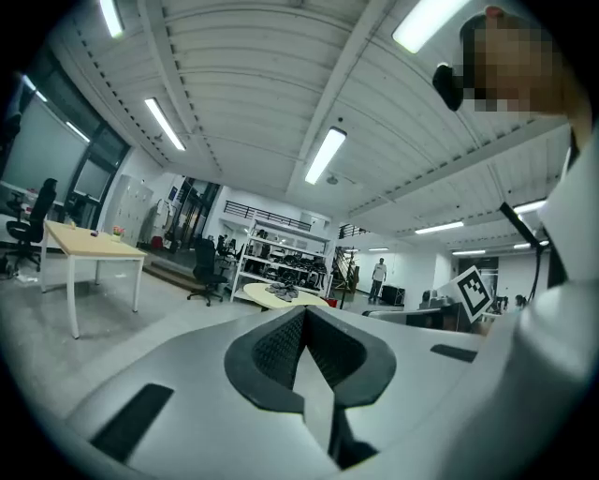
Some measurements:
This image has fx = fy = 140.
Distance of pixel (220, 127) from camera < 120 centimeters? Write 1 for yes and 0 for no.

0

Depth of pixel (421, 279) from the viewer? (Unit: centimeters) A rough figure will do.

Looks like 407 centimeters.

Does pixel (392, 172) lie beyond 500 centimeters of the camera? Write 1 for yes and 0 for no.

0

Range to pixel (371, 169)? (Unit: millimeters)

It's roughly 2085 millimeters from the lens.

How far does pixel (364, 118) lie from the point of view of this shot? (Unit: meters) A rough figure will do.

That's 1.27 meters.

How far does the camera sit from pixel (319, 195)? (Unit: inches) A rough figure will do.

Depth: 137 inches.

